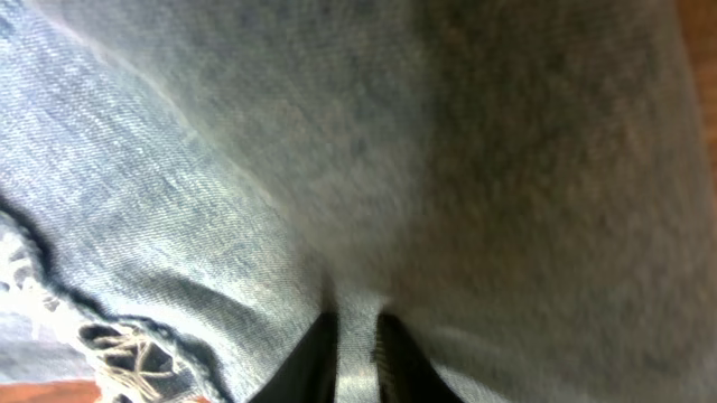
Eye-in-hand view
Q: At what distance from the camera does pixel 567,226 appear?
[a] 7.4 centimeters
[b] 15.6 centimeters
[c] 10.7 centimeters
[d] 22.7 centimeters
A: a
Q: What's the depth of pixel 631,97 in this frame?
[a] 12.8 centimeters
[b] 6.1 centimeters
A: b
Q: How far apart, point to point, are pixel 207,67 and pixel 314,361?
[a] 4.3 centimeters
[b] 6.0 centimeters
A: b
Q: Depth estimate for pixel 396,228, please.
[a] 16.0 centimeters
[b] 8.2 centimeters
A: b
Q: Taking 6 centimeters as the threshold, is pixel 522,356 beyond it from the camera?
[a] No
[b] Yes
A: b
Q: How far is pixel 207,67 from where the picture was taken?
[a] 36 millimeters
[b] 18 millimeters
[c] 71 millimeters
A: c
